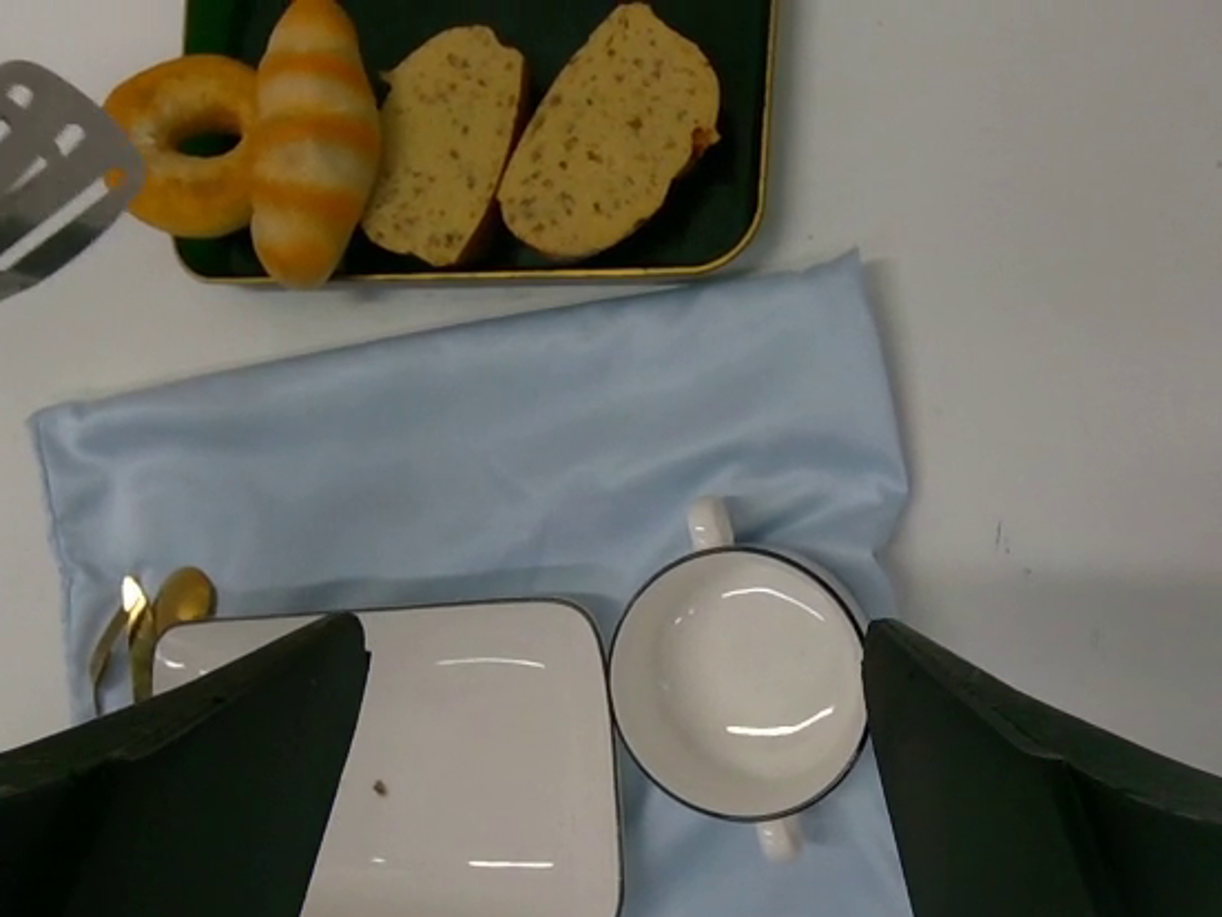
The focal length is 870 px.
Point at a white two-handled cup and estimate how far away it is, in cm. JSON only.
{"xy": [740, 676], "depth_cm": 37.2}
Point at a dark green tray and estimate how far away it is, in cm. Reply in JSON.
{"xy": [736, 114], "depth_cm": 38.2}
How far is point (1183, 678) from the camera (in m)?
0.340
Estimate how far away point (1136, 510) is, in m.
0.345
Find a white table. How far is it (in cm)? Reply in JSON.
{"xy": [1068, 333], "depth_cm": 35.3}
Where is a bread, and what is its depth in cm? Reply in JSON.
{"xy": [317, 138], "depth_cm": 38.4}
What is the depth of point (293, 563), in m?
0.452
